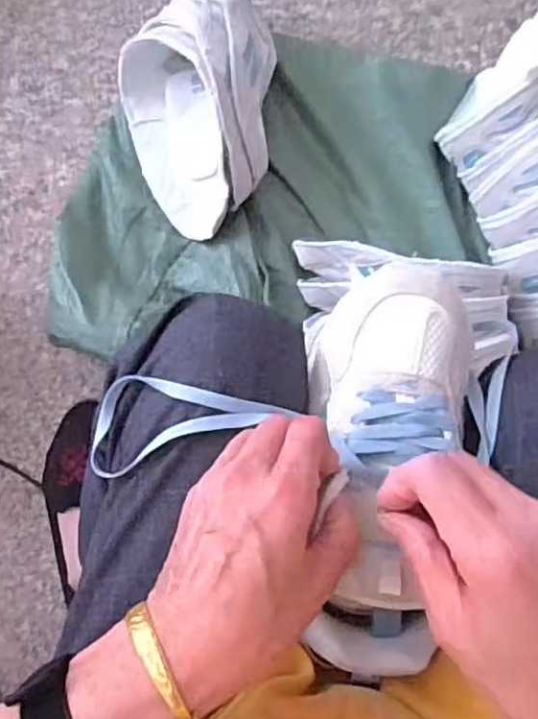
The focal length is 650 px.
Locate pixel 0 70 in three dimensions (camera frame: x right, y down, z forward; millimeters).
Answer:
(-342, -364, 824)

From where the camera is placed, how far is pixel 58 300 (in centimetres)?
69.5

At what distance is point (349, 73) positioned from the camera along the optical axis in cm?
82.8

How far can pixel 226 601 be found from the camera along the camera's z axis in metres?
0.269

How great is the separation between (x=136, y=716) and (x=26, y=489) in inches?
22.05

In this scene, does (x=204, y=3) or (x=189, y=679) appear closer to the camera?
(x=189, y=679)

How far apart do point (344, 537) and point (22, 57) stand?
0.774m

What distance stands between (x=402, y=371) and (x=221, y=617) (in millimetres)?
179

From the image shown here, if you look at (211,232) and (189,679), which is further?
(211,232)

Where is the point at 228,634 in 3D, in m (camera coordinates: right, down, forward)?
(-0.017, 0.114, 0.265)

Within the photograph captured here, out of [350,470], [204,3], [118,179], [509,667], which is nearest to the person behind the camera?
[509,667]

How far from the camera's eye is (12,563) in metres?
0.747

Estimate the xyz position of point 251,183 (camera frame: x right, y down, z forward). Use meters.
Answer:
(-0.022, -0.200, 0.762)

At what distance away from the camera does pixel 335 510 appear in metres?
0.333

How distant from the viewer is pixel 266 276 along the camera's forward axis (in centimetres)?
77.7

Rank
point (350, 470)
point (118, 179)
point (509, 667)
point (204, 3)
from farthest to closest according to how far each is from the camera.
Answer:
1. point (118, 179)
2. point (204, 3)
3. point (350, 470)
4. point (509, 667)

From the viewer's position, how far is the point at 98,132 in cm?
81.2

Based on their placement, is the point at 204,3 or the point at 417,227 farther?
the point at 417,227

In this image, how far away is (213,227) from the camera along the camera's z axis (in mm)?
774

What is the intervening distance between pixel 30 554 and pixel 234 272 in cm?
41.5

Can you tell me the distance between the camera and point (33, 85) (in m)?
0.825

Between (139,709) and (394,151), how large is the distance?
71.1 cm

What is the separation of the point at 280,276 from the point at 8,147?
381 millimetres
